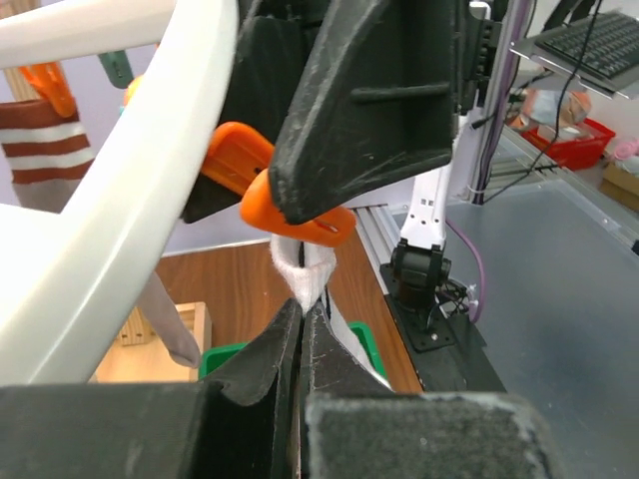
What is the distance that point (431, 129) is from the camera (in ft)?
0.43

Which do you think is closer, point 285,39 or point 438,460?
point 438,460

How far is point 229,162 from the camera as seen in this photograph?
3.80 inches

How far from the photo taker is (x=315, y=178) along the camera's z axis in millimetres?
85

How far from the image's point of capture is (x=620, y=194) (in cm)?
225.0

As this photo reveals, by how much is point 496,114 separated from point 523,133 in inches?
25.22

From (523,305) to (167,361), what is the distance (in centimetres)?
59.8

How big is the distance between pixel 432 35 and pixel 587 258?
0.79 m

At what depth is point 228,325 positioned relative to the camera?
66.4 cm

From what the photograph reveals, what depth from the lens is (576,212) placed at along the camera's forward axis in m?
0.87

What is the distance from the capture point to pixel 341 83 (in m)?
0.09

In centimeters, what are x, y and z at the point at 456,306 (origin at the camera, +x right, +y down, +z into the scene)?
(22.2, 10.9, 66.0)

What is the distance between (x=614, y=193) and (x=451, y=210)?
2.00m

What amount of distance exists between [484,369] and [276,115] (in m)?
0.56

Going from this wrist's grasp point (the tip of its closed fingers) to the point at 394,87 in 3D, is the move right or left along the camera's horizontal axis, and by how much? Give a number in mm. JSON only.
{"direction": "right", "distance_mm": 29}

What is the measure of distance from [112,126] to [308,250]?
2.236 ft

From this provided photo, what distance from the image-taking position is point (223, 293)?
721 mm

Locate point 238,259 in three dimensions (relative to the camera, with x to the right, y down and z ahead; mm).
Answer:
(-179, 35, 794)

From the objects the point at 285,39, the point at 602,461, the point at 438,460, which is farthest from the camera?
the point at 602,461

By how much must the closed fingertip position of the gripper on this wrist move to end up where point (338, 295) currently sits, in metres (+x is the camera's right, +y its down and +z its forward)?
(0.032, 0.072, 0.560)

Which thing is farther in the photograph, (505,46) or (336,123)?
(505,46)

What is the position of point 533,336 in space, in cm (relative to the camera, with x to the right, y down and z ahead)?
(33.2, 15.1, 61.8)

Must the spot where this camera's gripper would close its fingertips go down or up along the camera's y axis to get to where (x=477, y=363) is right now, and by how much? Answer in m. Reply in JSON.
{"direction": "down", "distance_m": 0.158}

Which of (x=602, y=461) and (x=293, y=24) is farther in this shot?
(x=602, y=461)

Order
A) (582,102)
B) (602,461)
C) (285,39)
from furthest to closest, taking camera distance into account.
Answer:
(582,102), (602,461), (285,39)

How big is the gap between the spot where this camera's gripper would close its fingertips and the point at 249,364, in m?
0.06

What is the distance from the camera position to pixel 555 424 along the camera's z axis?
50.9cm
